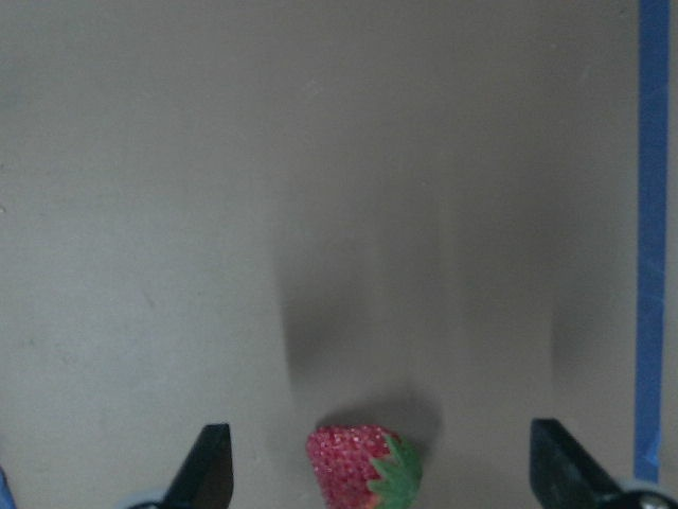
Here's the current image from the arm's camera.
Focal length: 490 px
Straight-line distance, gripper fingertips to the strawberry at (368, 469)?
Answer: 0.011 meters
